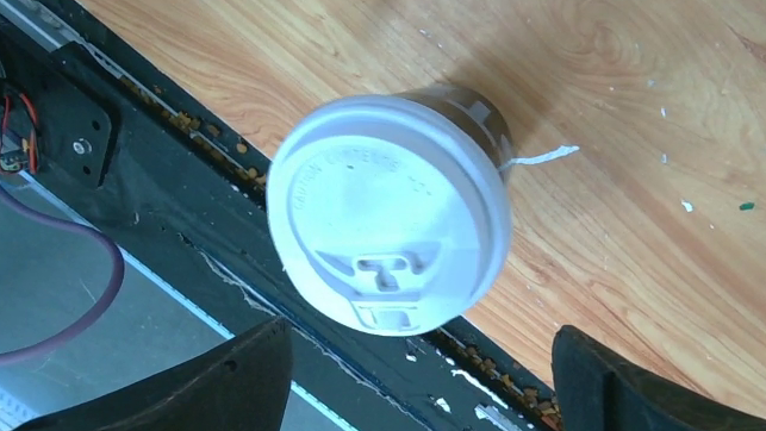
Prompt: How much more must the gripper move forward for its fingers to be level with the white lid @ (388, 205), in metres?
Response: Around 0.043 m to go.

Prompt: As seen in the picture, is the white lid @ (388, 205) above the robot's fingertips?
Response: Yes.

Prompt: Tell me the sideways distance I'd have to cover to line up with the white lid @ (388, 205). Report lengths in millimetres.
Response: My estimate is 12 mm to the left.

